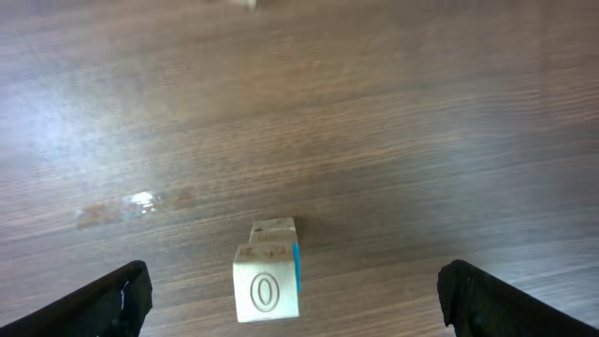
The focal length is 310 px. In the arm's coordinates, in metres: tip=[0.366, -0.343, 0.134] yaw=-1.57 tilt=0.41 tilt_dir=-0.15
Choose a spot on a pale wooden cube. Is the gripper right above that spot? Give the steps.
Pale wooden cube: pixel (265, 279)
Going straight down, the gripper lands at: (286, 203)
Error right in the image ≈ -0.012 m
Error up in the image ≈ -0.022 m
Image right, in the arm's axes = (cos(yaw), sin(yaw)) = (cos(-1.57), sin(-1.57)) = (0.001, -1.000)
Image up, in the arm's axes = (-sin(yaw), cos(yaw)) = (1.000, 0.001)
Move = error right · image right + error up · image up = -0.012 · (0.001, -1.000) + (-0.022) · (1.000, 0.001) = (-0.022, 0.012) m
New position = tip + move = (0.366, -0.343) + (-0.022, 0.012) = (0.344, -0.331) m
Distance to move = √((-0.022)² + 0.012²) = 0.025 m
Lined up (within 0.02 m)? 0.025 ≥ 0.02, so no
